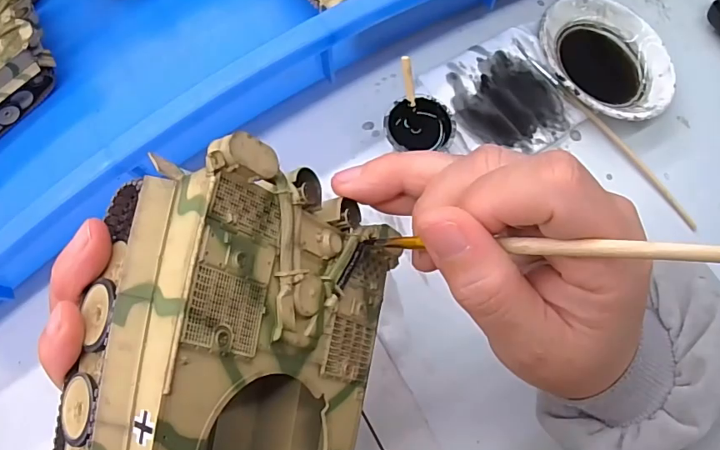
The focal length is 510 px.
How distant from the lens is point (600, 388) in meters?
0.17

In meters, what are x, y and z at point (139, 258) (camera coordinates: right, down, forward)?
(-0.060, 0.008, 0.130)

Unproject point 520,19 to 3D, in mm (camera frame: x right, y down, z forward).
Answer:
(114, -148, 328)

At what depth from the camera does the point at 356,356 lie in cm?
17.9

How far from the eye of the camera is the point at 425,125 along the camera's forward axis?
27.7 cm

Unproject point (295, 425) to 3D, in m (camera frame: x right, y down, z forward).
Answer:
(-0.023, 0.073, 0.176)

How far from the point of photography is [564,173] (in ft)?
0.40

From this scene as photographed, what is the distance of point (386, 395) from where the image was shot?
10.52 inches

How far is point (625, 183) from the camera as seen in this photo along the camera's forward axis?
0.29 meters

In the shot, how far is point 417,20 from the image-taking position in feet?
1.04

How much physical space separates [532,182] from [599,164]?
0.20 metres

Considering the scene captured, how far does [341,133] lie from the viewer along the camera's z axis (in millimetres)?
307

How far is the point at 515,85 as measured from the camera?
304 mm
